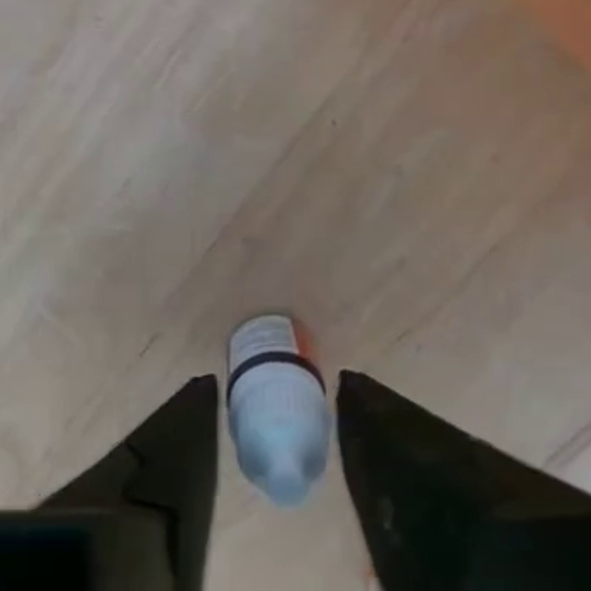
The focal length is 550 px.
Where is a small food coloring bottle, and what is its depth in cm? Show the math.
Pixel: (275, 403)
Endpoints: (228, 410), (328, 410)
Span in the image = 328 - 228 = 100 px
Physical span ≈ 1.8 cm
Depth = focal length · physical span / span in the image = 550 · 1.8 / 100 = 9.9 cm
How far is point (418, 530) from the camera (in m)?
0.070
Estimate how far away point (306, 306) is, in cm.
12.0
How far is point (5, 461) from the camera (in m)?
0.133
